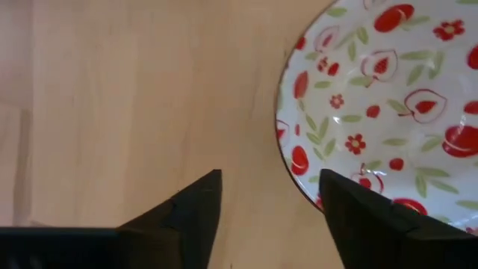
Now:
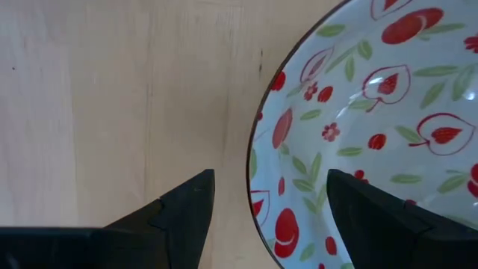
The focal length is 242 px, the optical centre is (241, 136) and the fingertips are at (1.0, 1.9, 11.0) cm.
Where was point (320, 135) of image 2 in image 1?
[328, 103]
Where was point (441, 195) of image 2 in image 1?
[422, 153]
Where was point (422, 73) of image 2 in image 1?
[406, 57]
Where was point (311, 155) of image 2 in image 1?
[321, 117]
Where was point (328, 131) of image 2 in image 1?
[334, 100]
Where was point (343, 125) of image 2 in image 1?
[347, 97]
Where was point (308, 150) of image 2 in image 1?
[319, 113]
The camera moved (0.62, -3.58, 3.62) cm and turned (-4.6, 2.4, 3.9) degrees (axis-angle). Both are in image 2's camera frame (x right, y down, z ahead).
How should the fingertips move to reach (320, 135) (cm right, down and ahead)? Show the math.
Same point in image 1: (328, 103)
Lens distortion: small
With the camera's turn undone = (328, 103) rotated by (4.6, -2.4, -3.9) degrees = (315, 78)
Disparity in y = 78 - 135 = -57 px
Pixels from centre = 78 - 136 = -58 px
Depth = (focal length * move down - pixels from centre * move ahead) / disparity = (242 * (-3.58) - (-58) * 3.62) / (-57) = (-866.36 - (-209.96)) / (-57) = -656.4 / (-57) = 11.5 cm
Right of the camera = (x - centre x) * depth / focal length = (320 - 241) * 11.5 / 242 = 3.8 cm
Down from the camera = (y - centre y) * depth / focal length = (135 - 136) * 11.5 / 242 = 0.0 cm
Offset = (right, down, depth) - fingertips = (3.8, 0.0, 11.5) - (1.0, 1.9, 11.0) = (2.8, -1.9, 0.5) cm
Would the fingertips close on that exact spot? maybe
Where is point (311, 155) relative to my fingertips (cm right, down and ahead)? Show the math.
Same point in image 1: (321, 117)
Lens distortion: small
With the camera's turn undone = (321, 117) rotated by (4.6, -2.4, -3.9) degrees = (309, 93)
Disparity in y = 93 - 155 = -62 px
Pixels from centre = 93 - 136 = -43 px
Depth = (focal length * move down - pixels from centre * move ahead) / disparity = (242 * (-3.58) - (-43) * 3.62) / (-62) = (-866.36 - (-155.66)) / (-62) = -710.7 / (-62) = 11.5 cm
Right of the camera = (x - centre x) * depth / focal length = (311 - 241) * 11.5 / 242 = 3.3 cm
Down from the camera = (y - centre y) * depth / focal length = (155 - 136) * 11.5 / 242 = 0.9 cm
Offset = (right, down, depth) - fingertips = (3.3, 0.9, 11.5) - (1.0, 1.9, 11.0) = (2.3, -1.0, 0.5) cm
Would the fingertips close on that exact spot? maybe
